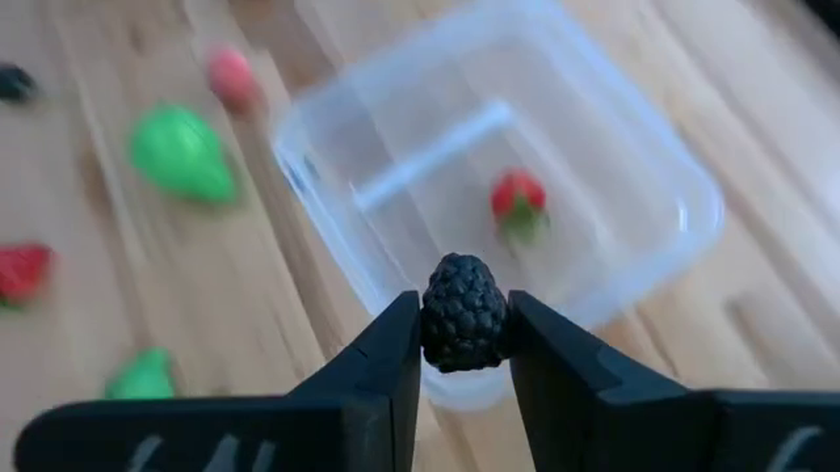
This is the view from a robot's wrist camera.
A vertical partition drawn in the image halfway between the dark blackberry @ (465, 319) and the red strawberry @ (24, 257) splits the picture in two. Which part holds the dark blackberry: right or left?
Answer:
right
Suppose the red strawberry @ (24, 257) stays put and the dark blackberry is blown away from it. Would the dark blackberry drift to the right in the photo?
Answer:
yes
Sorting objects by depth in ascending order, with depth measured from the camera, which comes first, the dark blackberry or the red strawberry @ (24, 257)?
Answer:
the dark blackberry
